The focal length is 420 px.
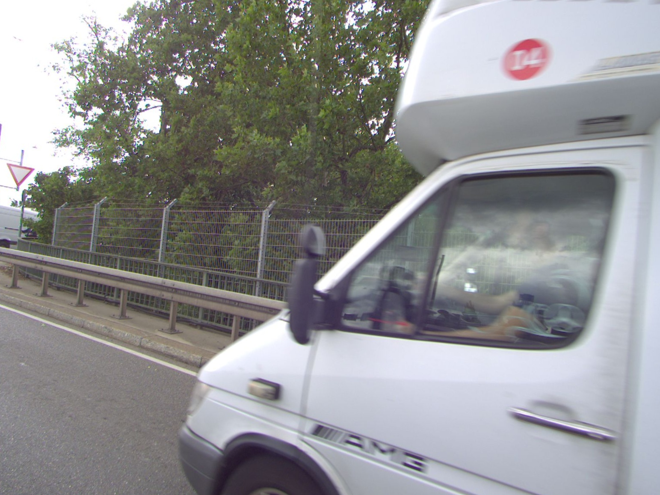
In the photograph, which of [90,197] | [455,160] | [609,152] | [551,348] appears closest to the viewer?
[609,152]

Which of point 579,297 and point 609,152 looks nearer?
point 609,152

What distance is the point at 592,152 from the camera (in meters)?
1.36

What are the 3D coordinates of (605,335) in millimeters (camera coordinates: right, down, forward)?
(837, 259, 1317)

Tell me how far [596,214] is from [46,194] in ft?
63.9

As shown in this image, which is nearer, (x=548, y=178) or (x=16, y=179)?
(x=548, y=178)

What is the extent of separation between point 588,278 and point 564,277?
124 mm

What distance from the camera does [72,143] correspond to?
20123 millimetres

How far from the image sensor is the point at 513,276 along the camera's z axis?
147 cm

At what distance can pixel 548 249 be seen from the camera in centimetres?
158

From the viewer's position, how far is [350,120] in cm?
130

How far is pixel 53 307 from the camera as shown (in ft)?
24.8

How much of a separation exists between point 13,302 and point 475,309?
925cm

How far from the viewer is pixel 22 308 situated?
25.0 feet

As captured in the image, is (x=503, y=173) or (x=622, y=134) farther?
(x=503, y=173)

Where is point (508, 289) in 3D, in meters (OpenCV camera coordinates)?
(0.66, 0.15, 1.59)

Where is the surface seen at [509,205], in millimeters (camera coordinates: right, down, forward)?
(633, -141, 1529)

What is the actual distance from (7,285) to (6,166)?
6.69m

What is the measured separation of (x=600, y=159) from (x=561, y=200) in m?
0.19

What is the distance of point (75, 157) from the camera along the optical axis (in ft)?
62.8

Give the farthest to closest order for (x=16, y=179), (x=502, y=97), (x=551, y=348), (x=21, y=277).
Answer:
(x=16, y=179) > (x=21, y=277) > (x=551, y=348) > (x=502, y=97)

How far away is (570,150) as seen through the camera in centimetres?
138

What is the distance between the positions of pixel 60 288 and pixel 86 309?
2.58 m
